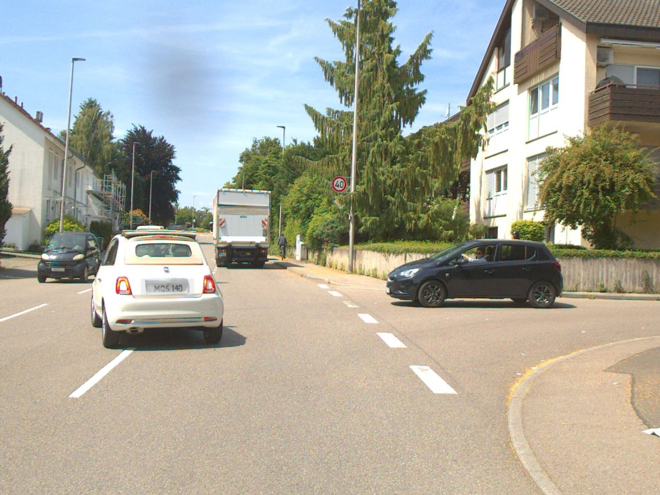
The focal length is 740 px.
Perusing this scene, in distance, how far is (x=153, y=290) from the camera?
962cm

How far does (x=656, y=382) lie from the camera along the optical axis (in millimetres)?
7515

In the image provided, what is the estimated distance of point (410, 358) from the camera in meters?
9.27

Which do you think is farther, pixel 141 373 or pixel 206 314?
pixel 206 314

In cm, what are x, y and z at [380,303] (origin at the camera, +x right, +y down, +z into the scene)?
(119, 126, 1737)

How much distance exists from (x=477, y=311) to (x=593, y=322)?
98.9 inches

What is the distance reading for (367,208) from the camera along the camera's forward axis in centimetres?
2843

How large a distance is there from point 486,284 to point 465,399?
9.83 metres

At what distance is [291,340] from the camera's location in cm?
1087

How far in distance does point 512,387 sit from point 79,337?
6400 mm

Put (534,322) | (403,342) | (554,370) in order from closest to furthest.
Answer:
1. (554,370)
2. (403,342)
3. (534,322)

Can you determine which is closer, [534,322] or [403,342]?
[403,342]

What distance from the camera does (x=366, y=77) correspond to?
3205cm

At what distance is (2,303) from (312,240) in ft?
83.1

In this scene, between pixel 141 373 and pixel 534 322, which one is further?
pixel 534 322

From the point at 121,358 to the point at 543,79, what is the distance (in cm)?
2405

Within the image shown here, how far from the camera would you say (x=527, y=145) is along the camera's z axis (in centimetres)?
3056

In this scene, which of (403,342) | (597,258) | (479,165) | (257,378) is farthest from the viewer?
(479,165)

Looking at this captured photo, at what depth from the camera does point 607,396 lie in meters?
6.96

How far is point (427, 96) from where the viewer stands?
33822mm

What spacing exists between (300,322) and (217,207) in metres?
22.6

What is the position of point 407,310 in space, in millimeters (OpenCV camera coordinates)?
(1660, 1284, 15728)

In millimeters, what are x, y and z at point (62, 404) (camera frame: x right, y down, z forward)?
(-2434, 1365, 6685)
